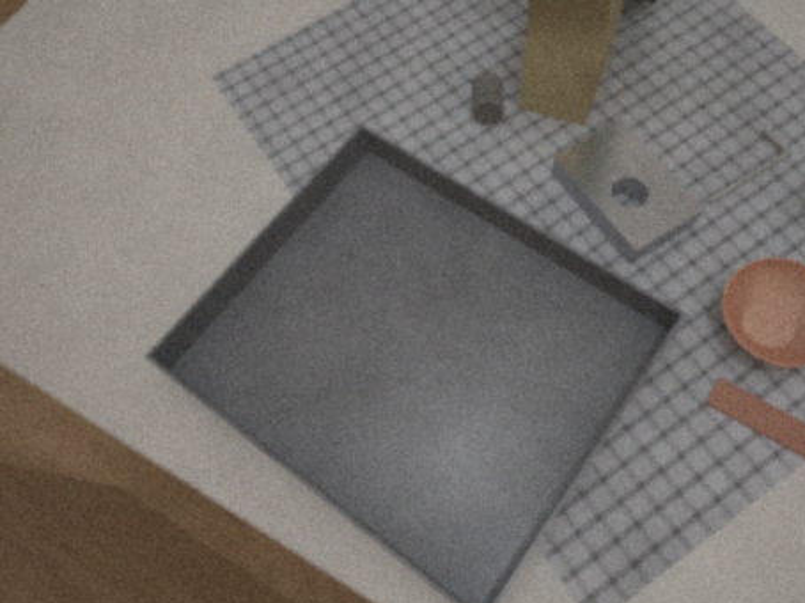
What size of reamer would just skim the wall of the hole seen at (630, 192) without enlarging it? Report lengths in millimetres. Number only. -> 28
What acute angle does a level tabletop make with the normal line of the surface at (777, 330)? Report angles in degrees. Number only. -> 90
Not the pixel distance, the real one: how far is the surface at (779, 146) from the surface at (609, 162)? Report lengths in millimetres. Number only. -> 145
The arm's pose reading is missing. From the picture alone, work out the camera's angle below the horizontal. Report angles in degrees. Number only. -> 65
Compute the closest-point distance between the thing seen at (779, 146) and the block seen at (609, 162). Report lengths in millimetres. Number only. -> 20
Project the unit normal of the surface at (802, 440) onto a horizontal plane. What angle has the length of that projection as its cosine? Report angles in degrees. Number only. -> 89
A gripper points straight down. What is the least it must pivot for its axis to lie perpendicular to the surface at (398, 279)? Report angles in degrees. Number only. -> 0
